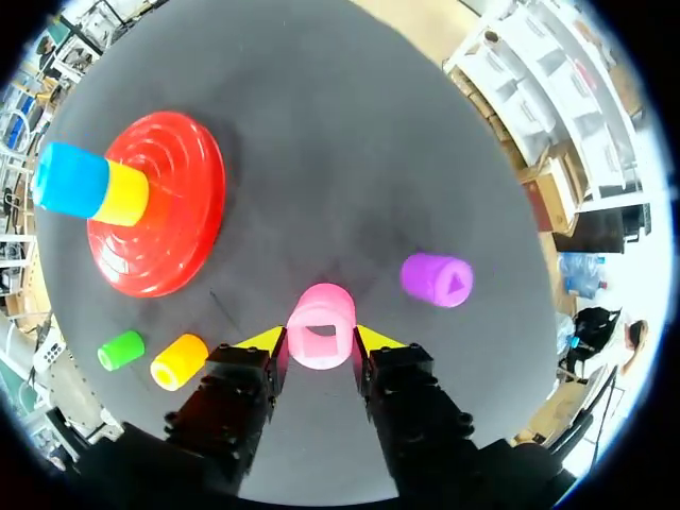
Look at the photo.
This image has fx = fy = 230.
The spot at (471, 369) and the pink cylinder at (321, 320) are 0.20 m apart.
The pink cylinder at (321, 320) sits 0.11 m from the camera.
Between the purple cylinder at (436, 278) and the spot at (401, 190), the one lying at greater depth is the spot at (401, 190).
